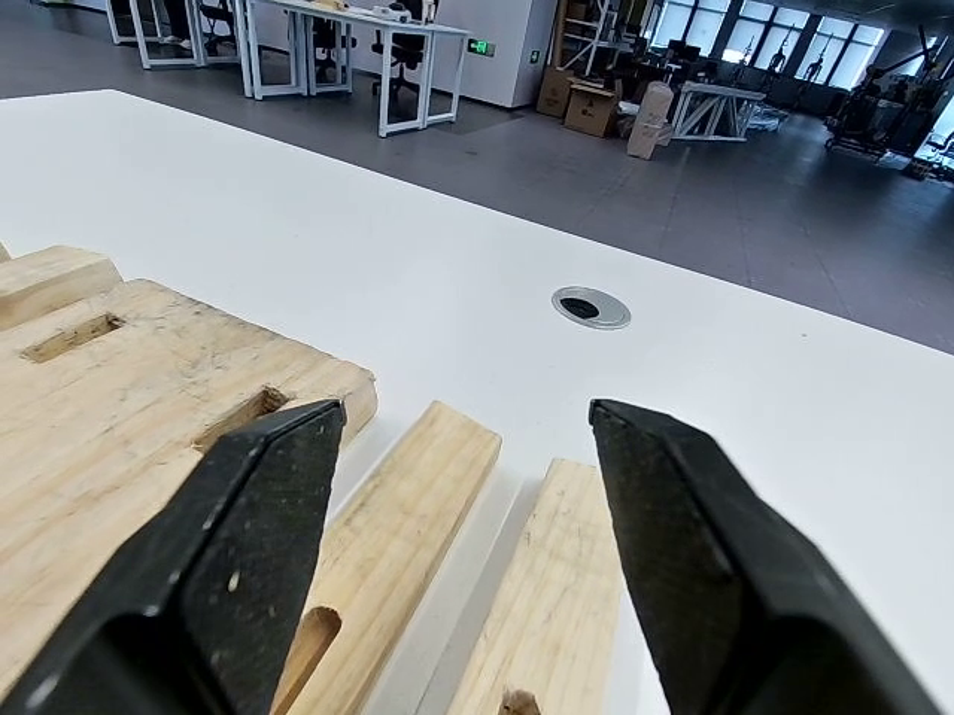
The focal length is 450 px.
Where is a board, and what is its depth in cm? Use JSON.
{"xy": [541, 654], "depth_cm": 12.4}
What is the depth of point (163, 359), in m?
0.187
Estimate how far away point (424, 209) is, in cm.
42.8
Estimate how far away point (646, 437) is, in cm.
7.3
